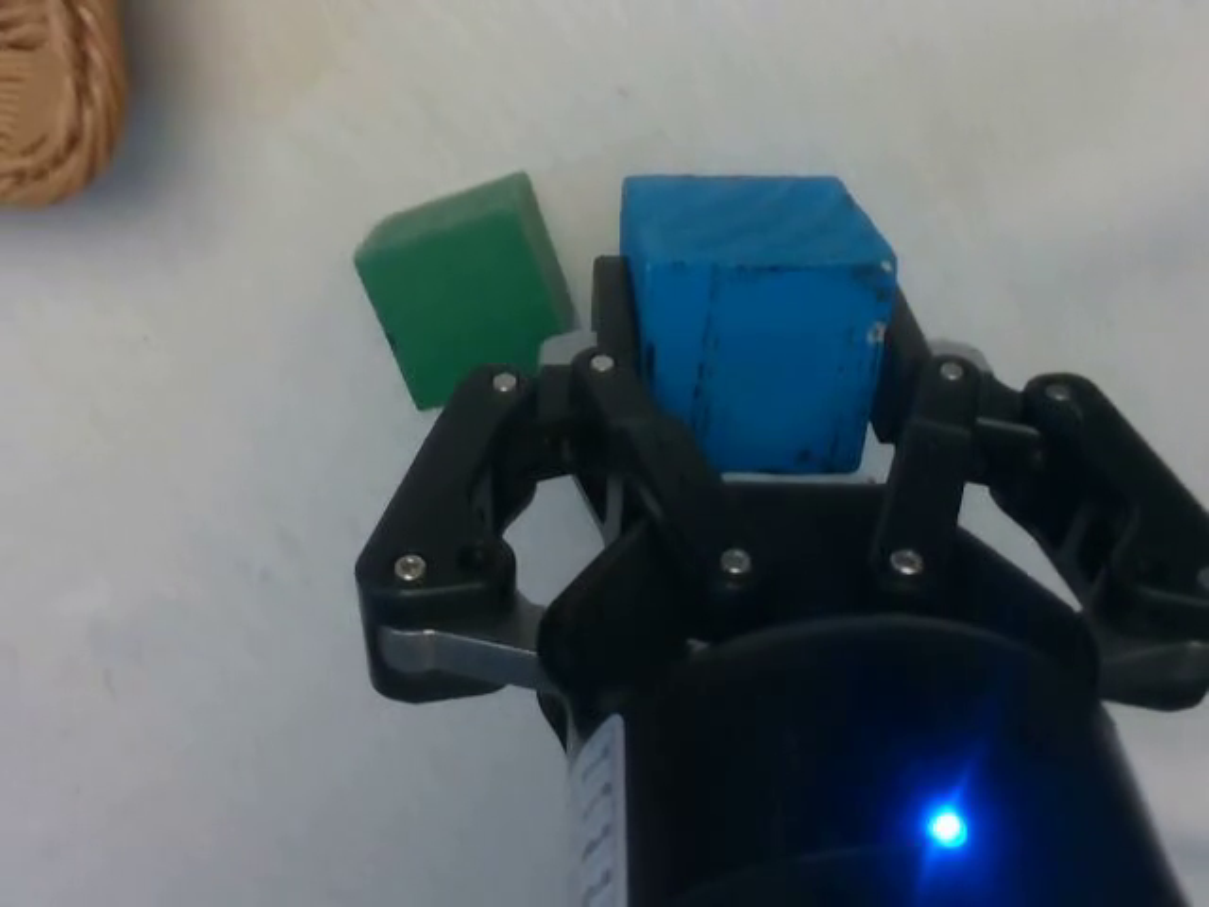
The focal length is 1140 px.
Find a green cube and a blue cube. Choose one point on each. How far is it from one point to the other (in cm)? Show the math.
Green cube: pixel (459, 273), depth ≈ 32.2 cm
Blue cube: pixel (766, 288), depth ≈ 19.9 cm
Gap in the image plane ≈ 7.3 cm
Depth gap = 32.2 − 19.9 = 12.3 cm
Total distance = √(gap in the image plane² + depth gap²) = √(7.3² + 12.3²) = 14.3 cm
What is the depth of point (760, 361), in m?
0.205
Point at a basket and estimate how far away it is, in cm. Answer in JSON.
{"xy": [61, 46], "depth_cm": 28.1}
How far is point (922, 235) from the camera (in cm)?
36.8
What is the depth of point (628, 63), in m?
0.345
